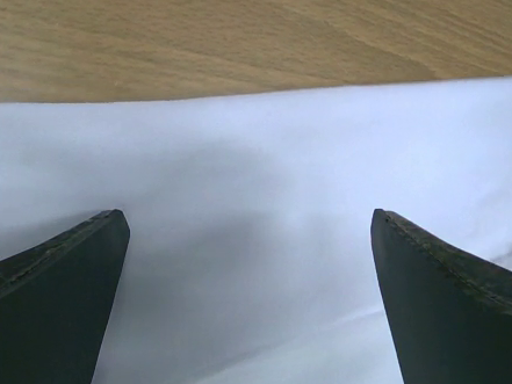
1. How far are the gripper fingertips from the white cloth at pixel 247,333 in inches? Format: JSON
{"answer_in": 2.1}
